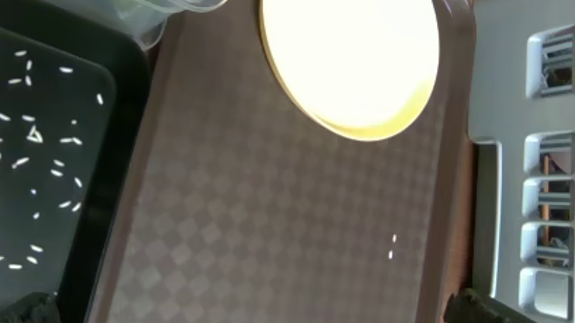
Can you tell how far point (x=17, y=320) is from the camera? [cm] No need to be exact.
About 8 centimeters.
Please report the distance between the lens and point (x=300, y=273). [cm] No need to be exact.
35 centimeters from the camera.
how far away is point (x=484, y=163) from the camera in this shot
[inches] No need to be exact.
That's 19 inches.
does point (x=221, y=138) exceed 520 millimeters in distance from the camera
No
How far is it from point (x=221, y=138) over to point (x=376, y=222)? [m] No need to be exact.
~0.16 meters
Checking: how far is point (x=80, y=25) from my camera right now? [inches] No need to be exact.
About 10 inches.
